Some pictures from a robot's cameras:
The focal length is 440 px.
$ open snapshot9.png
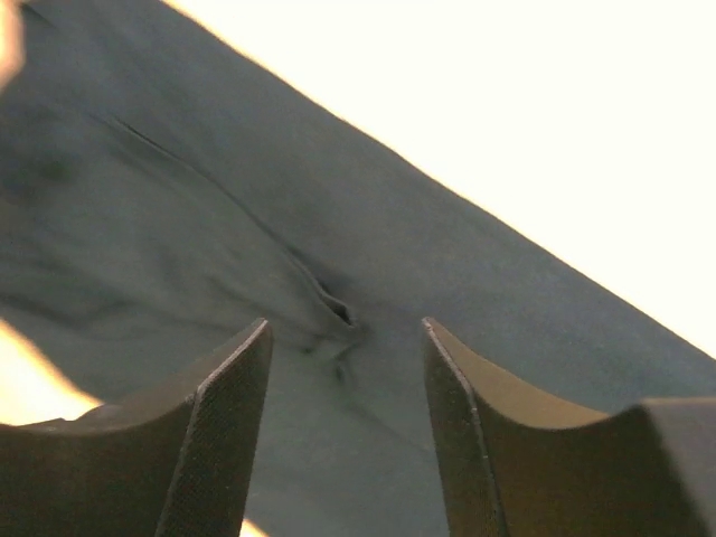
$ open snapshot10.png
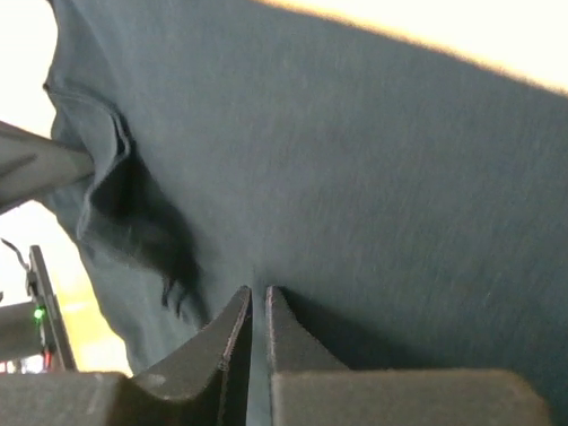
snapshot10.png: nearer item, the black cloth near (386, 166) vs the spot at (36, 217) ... black cloth near (386, 166)
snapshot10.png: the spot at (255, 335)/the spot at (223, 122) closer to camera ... spot at (255, 335)
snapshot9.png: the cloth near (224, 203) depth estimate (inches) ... 10
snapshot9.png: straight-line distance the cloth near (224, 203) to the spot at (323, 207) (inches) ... 2
